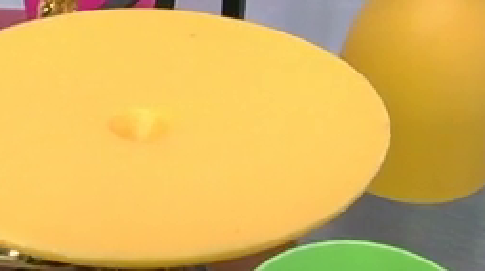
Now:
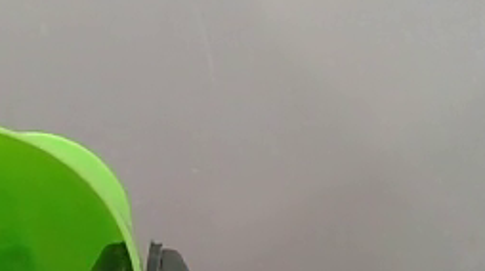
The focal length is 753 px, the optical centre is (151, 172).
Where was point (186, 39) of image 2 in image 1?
out of view
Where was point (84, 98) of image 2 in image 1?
out of view
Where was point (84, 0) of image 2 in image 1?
out of view
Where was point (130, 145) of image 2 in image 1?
out of view
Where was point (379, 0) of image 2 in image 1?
out of view
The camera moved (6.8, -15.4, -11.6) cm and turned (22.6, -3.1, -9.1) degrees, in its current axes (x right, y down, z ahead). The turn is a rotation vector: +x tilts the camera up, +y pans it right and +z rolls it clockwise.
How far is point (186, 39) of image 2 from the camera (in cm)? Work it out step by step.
Same point in image 1: out of view, so can't triangulate
Depth by eye ≈ 62.5 cm
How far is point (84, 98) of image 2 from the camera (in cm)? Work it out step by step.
Same point in image 1: out of view, so can't triangulate
Depth by eye ≈ 70.3 cm
